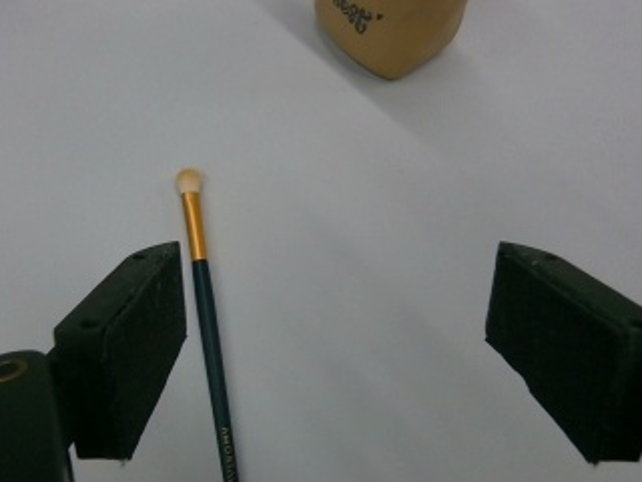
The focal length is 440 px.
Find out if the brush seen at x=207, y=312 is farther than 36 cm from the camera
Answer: no
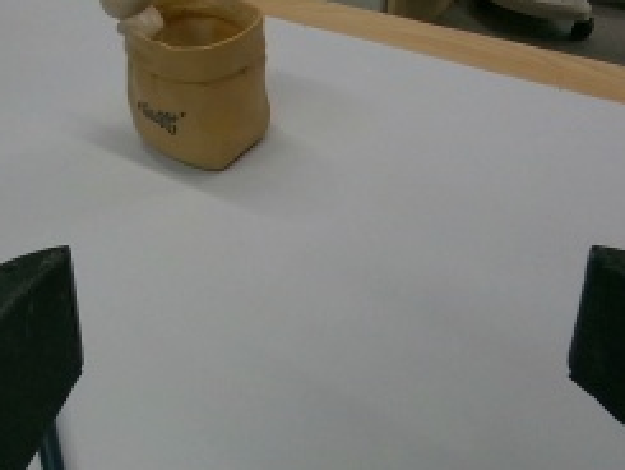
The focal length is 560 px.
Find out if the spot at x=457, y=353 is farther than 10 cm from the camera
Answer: yes
